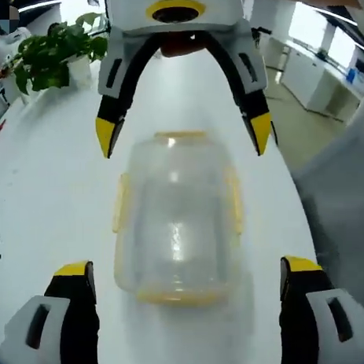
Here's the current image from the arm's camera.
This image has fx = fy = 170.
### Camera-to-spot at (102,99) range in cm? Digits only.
12.3

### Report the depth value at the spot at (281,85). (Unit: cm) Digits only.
214.2

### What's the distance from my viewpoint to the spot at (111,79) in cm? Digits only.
11.1

